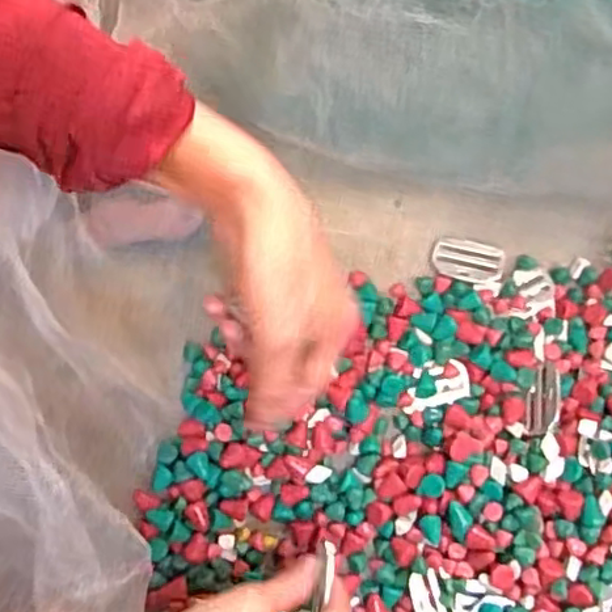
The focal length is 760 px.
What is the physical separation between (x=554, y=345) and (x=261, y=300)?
0.213m

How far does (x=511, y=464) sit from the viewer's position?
447 millimetres

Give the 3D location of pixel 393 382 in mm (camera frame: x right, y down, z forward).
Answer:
(54, 47, 465)

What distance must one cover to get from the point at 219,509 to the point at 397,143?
242mm

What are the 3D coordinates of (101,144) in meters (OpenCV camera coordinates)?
(-0.084, -0.065, 0.317)

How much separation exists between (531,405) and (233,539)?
0.663ft

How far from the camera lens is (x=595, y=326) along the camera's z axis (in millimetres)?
469

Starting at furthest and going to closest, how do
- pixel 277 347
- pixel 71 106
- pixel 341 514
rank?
pixel 341 514 > pixel 277 347 > pixel 71 106

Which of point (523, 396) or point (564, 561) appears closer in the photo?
point (564, 561)

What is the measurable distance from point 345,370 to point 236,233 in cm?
15.2

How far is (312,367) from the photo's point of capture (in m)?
0.386

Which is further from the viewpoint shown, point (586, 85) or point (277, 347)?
point (586, 85)

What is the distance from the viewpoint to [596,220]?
1.662 feet

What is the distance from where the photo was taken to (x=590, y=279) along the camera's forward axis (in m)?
0.492

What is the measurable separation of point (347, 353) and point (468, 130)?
15.0 cm

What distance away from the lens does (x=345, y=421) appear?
0.466 m

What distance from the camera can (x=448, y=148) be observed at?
0.443m

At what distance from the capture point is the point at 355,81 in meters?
0.411

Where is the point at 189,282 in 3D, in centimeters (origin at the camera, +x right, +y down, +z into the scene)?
(-7.6, -1.5, 50.0)

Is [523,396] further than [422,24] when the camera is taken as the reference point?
Yes

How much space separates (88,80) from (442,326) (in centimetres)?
26.4

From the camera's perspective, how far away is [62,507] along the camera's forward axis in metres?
0.368

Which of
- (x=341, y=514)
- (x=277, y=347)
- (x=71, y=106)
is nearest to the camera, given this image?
(x=71, y=106)
